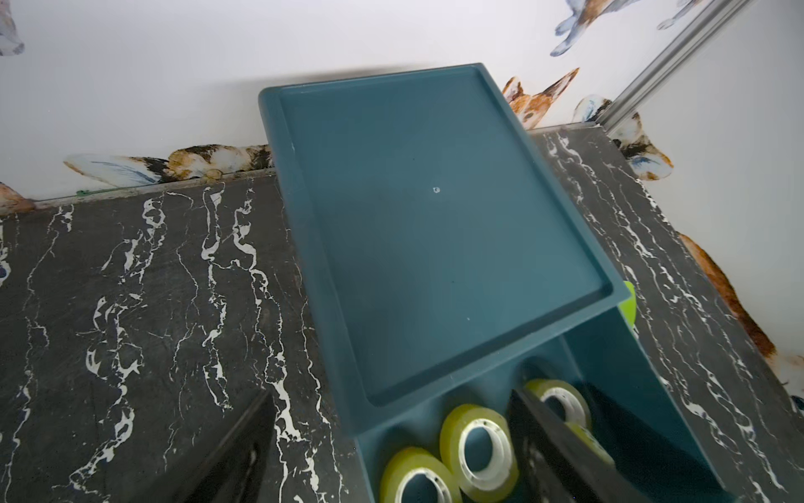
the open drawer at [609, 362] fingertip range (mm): 187
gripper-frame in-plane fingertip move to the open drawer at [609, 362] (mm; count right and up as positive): 153, -71
